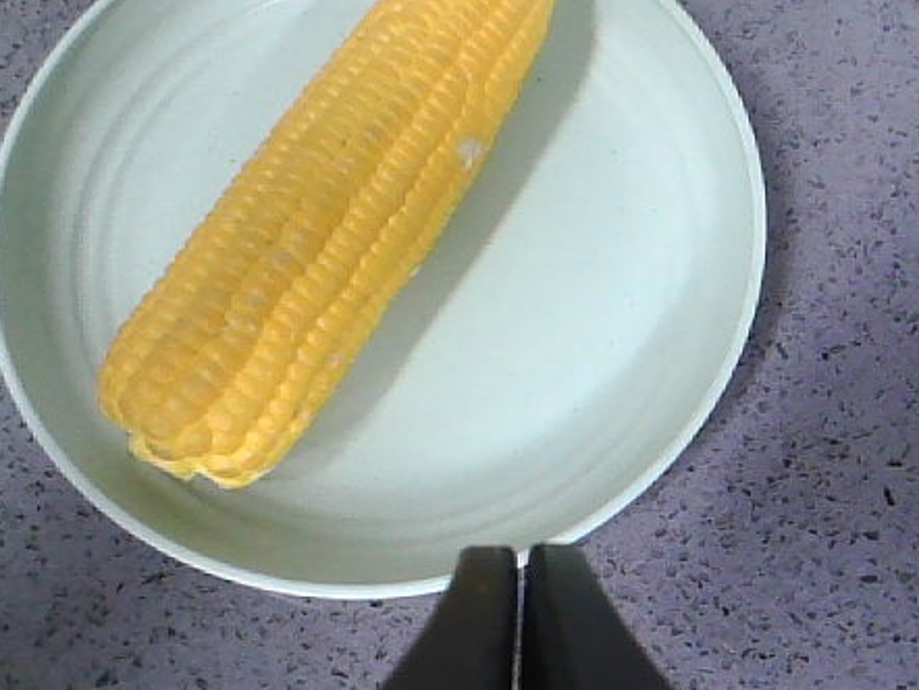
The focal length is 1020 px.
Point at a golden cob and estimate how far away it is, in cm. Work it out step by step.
Location: (258, 319)
Opposite edges: (281, 119), (437, 236)
Apparent size = √((437 - 281)² + (236 - 119)²) = 195 px
Real size ≈ 4.6 cm
Distance = focal length · real size / apparent size = 1020 · 4.6 / 195 = 24.1 cm
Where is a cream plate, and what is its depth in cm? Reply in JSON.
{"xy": [558, 350], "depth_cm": 27.0}
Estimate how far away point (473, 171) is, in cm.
25.6
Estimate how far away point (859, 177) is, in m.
0.292
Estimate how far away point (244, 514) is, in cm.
24.9
